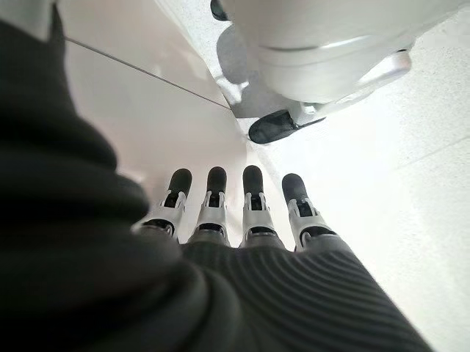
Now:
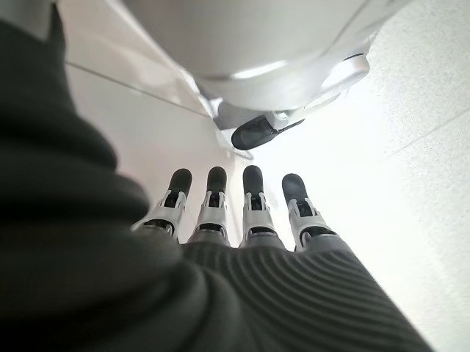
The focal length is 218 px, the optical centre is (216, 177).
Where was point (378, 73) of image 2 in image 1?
[410, 74]
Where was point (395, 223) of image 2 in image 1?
[409, 231]
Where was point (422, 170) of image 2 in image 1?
[445, 180]
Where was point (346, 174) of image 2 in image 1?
[364, 177]
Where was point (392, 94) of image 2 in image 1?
[423, 97]
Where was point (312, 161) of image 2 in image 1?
[330, 161]
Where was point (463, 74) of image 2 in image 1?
out of view
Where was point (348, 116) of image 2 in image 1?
[373, 116]
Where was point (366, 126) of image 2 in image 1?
[391, 129]
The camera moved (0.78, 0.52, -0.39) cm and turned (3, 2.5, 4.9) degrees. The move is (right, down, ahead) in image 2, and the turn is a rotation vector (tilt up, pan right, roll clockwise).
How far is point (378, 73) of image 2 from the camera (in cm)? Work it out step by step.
Same point in image 1: (410, 74)
Lens distortion: small
Without the rotation = (410, 74) rotated by (-3, -2.5, -4.9) degrees = (381, 76)
Disparity in x = 381 − 378 = 3 px, too small to triangulate
Depth ≈ 47.0 cm
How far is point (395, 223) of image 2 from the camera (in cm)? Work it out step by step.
Same point in image 1: (409, 231)
Lens distortion: small
Without the rotation = (409, 231) rotated by (-3, -2.5, -4.9) degrees = (399, 225)
Disparity in x = 399 − 395 = 4 px, too small to triangulate
Depth ≈ 49.6 cm
